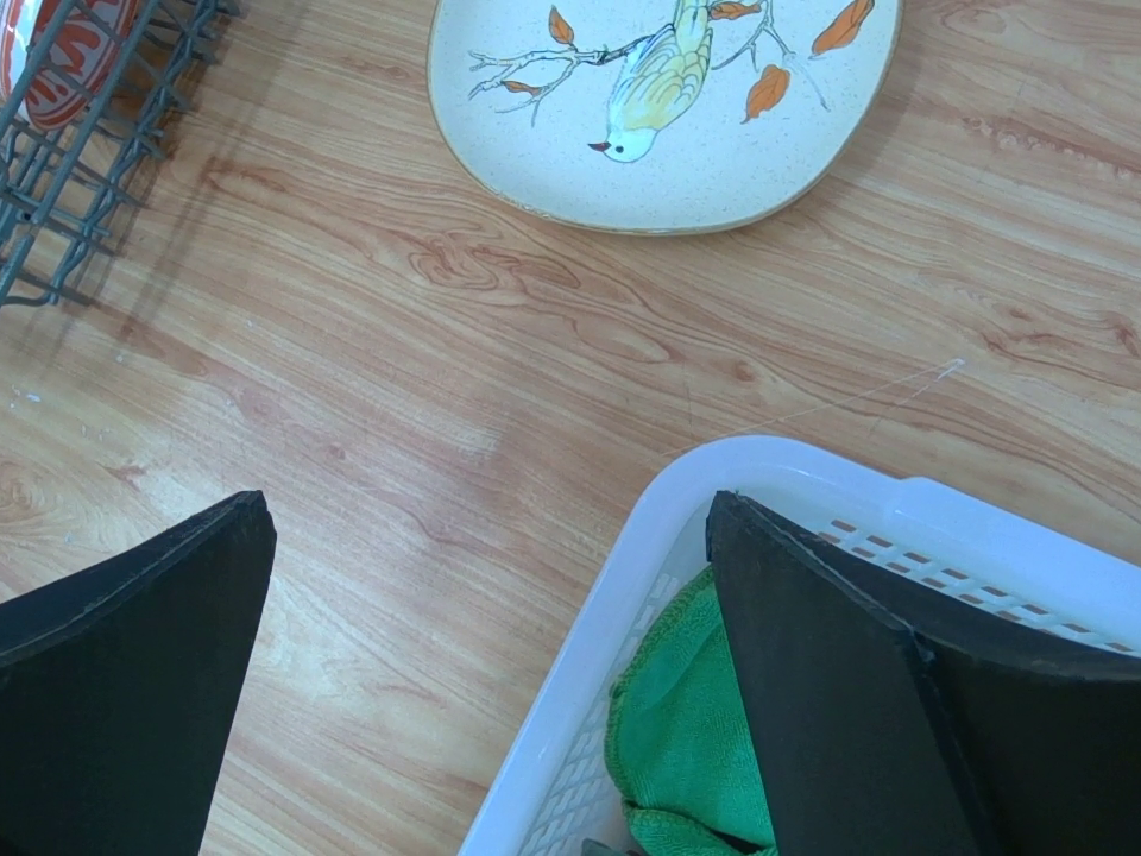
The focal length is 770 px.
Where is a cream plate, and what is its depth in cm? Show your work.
Pixel: (645, 114)
Edge pixels: (435, 116), (862, 116)
Apparent size = 862 - 435 = 427 px
Physical size ≈ 17.9 cm
Depth = focal length · physical size / apparent size = 770 · 17.9 / 427 = 32.3 cm
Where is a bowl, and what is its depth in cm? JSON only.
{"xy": [86, 51], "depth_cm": 34.0}
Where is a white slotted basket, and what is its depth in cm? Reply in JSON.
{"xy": [909, 524], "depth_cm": 20.0}
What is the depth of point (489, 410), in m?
0.343
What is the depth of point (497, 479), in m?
0.336
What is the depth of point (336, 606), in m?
0.343
